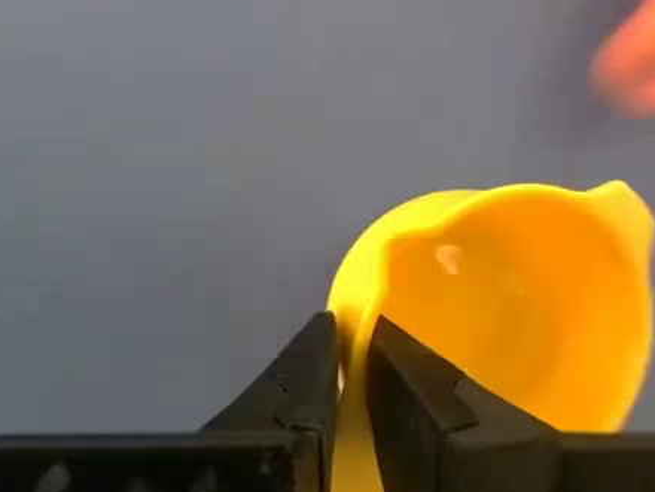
Using depth, how far is the spot at pixel x=609, y=12 from the spot at pixel x=140, y=154?
(A) 38.1 cm (B) 22.0 cm
B
how far is it the spot at pixel x=33, y=233 to the spot at pixel x=122, y=485
(A) 19.6 cm (B) 11.7 cm
A
Where along the depth axis is the spot at pixel x=548, y=11, counting from the camera?
(A) 22.4 cm (B) 40.8 cm
A
Camera-to-spot at pixel x=122, y=485 range?
(A) 11.5 cm (B) 20.8 cm (C) 3.5 cm (D) 6.4 cm
C
Guess how far the spot at pixel x=609, y=12 is from the lens.
(A) 22.5 cm (B) 15.9 cm
A
i need the depth for the spot at pixel x=33, y=233
(A) 28.1 cm (B) 19.7 cm (C) 9.7 cm (D) 13.8 cm
B
Is the spot at pixel x=561, y=267 farther from the camera than the spot at pixel x=143, y=346, or is it the other way around?
(A) the spot at pixel x=143, y=346 (B) the spot at pixel x=561, y=267
A
